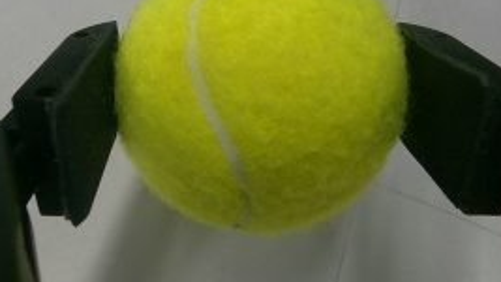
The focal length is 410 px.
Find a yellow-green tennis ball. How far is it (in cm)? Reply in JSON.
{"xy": [259, 62], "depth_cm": 7.8}
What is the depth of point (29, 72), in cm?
14.8
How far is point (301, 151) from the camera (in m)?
0.080
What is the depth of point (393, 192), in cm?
14.8
